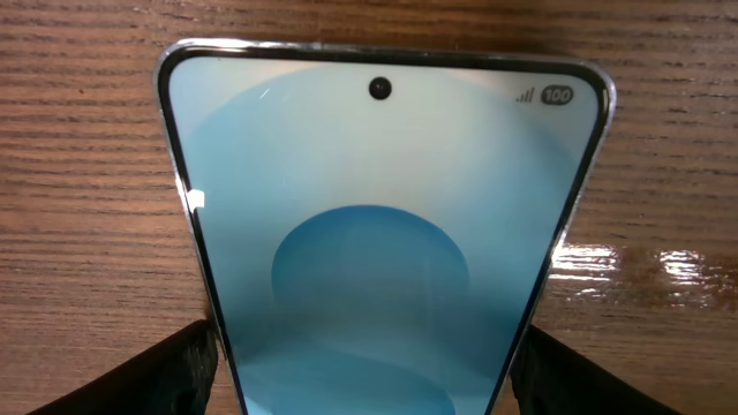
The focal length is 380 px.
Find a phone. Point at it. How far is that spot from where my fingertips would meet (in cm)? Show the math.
Where the fingertips would meet: at (366, 340), depth ≈ 9.5 cm
Phone: at (383, 166), depth ≈ 6.3 cm
Forward = object depth − fingertip depth = 6.3 − 9.5 = -3.2 cm
Right of the fingertips ≈ 0.3 cm
Down from the fingertips ≈ -4.1 cm
Distance = √(forward² + right² + down²) = √((-3.2)² + 0.3² + (-4.1)²) = 5.2 cm
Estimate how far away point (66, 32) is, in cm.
6.2
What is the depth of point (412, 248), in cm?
7.1
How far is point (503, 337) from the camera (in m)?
0.083
